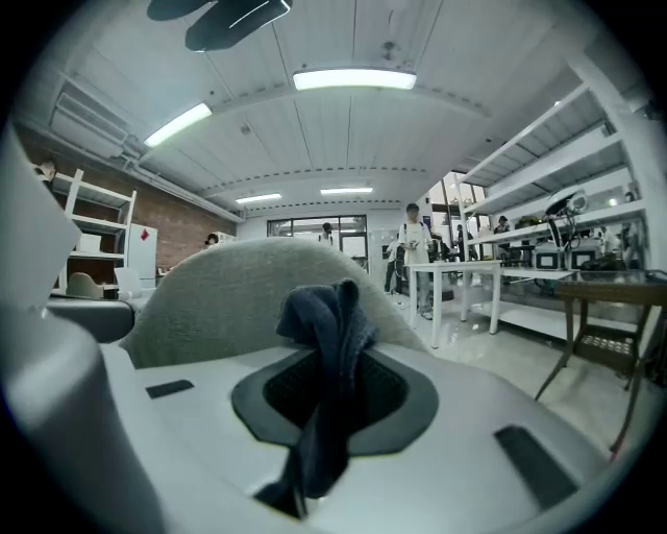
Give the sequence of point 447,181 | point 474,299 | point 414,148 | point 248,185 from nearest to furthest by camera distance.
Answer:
point 474,299 < point 414,148 < point 248,185 < point 447,181

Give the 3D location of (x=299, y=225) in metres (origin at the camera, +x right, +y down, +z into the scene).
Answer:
(-1.222, -1.275, 4.859)

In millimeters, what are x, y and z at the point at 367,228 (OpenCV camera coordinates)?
(931, -1167, 4868)

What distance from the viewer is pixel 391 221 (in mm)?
4781

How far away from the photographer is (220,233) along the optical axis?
396.2 cm

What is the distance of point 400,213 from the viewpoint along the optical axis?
187.38 inches

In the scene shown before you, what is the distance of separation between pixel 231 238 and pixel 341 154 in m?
4.171

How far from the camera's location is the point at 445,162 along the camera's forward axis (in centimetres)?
249.3

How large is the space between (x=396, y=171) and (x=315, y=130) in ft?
6.600

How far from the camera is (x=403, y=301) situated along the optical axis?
300.2 cm

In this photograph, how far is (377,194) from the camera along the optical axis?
433.3cm

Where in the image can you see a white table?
(452, 265)

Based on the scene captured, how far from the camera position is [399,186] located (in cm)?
378.1

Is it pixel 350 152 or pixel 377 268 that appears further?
pixel 377 268

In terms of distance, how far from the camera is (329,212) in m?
4.819

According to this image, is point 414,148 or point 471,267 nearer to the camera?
point 471,267

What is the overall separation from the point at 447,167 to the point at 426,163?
1.476ft

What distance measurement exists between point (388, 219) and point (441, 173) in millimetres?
2191
